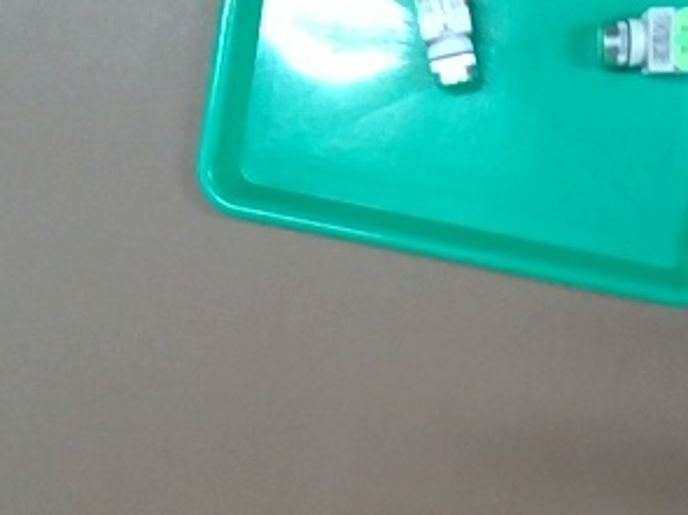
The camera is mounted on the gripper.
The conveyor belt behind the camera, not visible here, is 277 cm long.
how far is the green tray at x=537, y=175 from the point at x=432, y=82 in real life
I need it in inches. No need to be exact. Use a full sentence. -> The point at x=432, y=82 and the green tray at x=537, y=175 sit about 3 in from each other.
The point at x=528, y=273 — depth? I need it in inches. No need to be exact. Use a full sentence. -> The point at x=528, y=273 appears at a camera distance of 22 in.
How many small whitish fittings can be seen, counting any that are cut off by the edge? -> There are two small whitish fittings in view.
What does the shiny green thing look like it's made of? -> Glossy plastic
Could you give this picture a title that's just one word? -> Tray
What is the depth value of the green tray at x=537, y=175? I need it in inches. No need to be exact. Use a full sentence. -> From the lens, the green tray at x=537, y=175 is about 23 in away.
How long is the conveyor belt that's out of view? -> The conveyor belt is 277 cm long.
